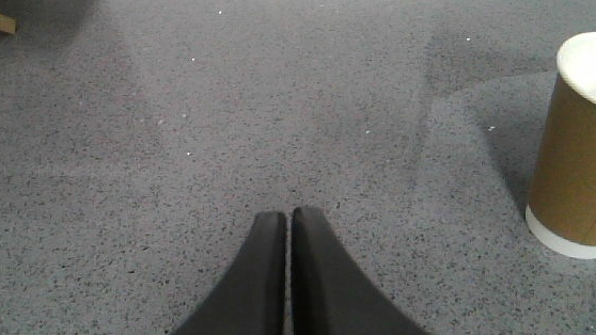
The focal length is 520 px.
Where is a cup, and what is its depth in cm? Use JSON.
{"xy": [582, 201], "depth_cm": 32.9}
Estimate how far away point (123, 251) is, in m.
0.364
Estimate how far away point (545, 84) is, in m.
0.511
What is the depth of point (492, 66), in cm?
53.9
